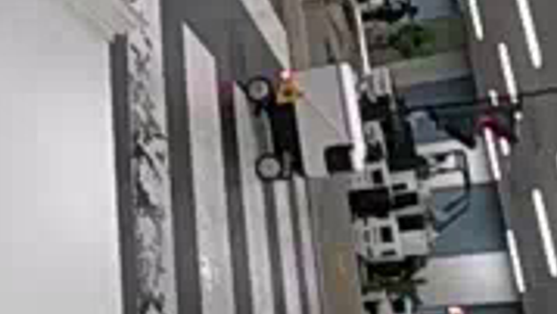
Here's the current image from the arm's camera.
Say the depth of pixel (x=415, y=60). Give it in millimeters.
15654 mm.
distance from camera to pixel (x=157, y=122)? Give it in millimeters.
2924 mm.
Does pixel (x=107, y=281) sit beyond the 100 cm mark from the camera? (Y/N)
N.
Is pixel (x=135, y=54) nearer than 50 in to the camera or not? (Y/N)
N.
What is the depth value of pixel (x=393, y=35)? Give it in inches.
611.7 in.
